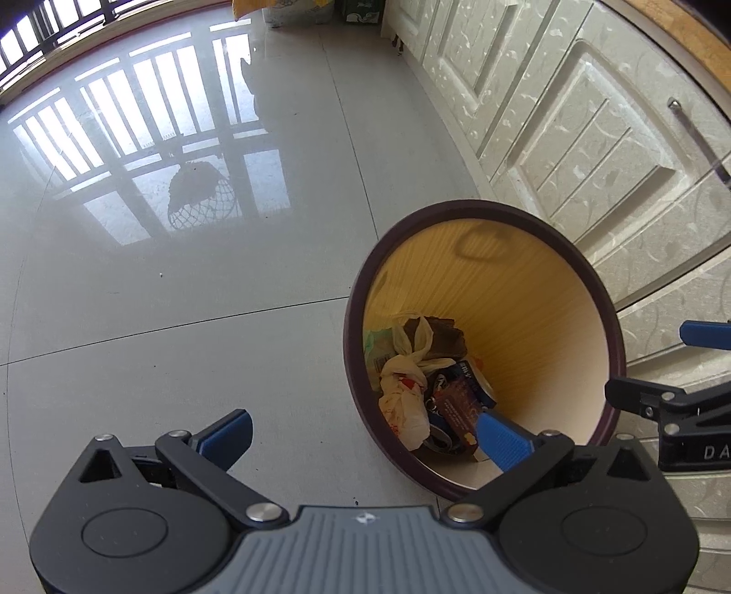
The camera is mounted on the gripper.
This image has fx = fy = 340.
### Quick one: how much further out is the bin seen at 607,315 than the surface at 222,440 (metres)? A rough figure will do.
0.14

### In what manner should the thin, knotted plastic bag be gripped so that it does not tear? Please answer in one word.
Gently

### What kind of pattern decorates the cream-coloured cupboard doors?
The cupboard doors are decorated with a pale pattern of scattered, leaf-like swirls.

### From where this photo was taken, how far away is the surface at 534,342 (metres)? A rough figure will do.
0.36

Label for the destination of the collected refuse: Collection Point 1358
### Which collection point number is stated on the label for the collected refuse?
The label states collection point number 1358.

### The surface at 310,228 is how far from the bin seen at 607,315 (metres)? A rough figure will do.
0.45

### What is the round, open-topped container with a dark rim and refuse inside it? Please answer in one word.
Bin

